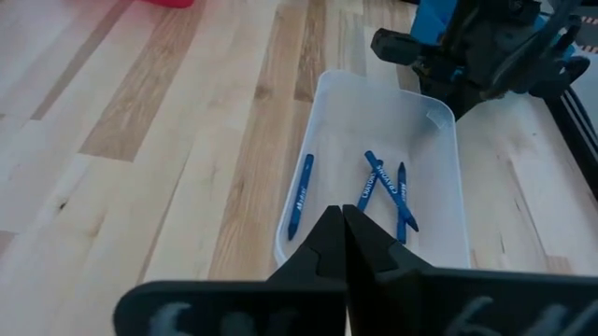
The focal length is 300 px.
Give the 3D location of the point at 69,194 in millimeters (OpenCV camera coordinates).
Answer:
(-186, 20, 239)

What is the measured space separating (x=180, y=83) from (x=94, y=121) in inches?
3.58

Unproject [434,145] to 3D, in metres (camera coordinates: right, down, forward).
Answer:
(0.126, -0.023, 0.290)

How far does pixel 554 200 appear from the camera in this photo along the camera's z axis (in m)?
0.33

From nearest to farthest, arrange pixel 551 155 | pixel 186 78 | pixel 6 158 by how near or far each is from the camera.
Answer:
pixel 6 158 → pixel 186 78 → pixel 551 155

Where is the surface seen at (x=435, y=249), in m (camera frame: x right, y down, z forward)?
(0.115, 0.070, 0.262)

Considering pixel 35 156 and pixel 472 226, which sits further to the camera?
pixel 472 226

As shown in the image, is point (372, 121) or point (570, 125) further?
point (570, 125)

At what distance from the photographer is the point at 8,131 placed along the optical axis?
258 millimetres

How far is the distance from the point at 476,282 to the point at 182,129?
297 millimetres

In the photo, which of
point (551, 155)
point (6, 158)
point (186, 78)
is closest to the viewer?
point (6, 158)

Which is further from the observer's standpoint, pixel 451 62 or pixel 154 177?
pixel 451 62

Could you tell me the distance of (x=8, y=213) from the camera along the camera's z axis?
223mm

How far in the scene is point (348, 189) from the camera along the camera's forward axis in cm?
29.0

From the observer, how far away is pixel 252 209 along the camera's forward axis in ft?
0.86

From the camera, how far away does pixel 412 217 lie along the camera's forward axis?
10.74 inches

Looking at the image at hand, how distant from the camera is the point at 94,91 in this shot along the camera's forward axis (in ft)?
0.97

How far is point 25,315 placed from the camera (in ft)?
0.63

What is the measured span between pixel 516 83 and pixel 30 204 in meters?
0.39

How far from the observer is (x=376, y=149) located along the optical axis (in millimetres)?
324

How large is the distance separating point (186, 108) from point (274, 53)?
138 millimetres

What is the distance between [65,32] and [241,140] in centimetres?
24.0

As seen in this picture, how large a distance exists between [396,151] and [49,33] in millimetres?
400
